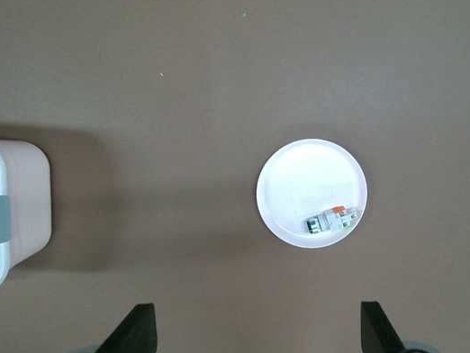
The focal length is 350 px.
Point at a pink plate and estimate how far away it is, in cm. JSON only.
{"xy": [302, 181], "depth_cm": 59.6}
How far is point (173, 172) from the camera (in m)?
0.600
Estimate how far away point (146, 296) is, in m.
0.629
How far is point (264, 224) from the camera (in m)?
0.609
